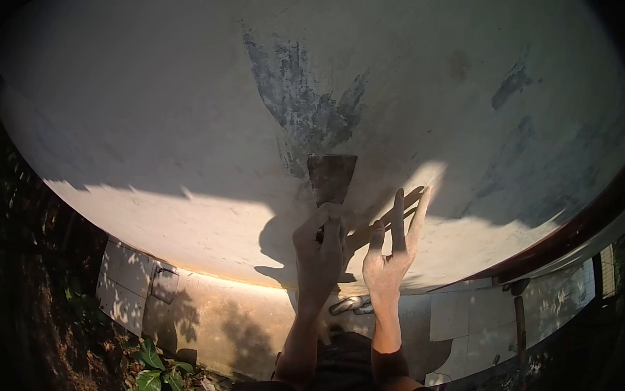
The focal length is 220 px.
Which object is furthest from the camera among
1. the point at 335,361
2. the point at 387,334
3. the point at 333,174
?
the point at 335,361

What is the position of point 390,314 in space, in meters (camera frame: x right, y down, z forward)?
(0.121, 0.186, 0.289)

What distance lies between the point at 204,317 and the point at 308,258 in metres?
1.657

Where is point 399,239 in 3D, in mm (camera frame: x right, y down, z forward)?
(110, 56, 258)

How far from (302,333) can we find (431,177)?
0.276 meters

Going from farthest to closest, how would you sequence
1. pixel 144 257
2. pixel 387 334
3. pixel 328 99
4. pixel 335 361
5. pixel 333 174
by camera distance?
pixel 144 257 → pixel 335 361 → pixel 387 334 → pixel 333 174 → pixel 328 99

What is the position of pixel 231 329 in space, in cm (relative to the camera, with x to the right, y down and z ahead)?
(-61.2, 99.6, 131.9)

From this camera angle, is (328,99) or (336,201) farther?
(336,201)

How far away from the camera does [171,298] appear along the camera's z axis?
1.409 meters

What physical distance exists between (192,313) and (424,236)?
5.763 feet

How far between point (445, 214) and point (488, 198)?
0.086m

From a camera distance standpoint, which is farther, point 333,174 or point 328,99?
point 333,174

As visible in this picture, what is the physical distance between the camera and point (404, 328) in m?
1.290

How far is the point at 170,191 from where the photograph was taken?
1.136 feet

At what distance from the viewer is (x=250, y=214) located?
1.322 ft

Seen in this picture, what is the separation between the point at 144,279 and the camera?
146.5cm

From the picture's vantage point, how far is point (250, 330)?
1.322 meters

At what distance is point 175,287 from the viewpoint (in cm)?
146.2

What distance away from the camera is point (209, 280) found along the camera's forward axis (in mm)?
1504

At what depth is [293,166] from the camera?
0.878ft

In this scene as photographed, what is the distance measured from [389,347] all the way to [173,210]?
0.541 metres

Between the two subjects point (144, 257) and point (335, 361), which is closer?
point (335, 361)

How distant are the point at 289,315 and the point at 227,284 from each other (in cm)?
53.7
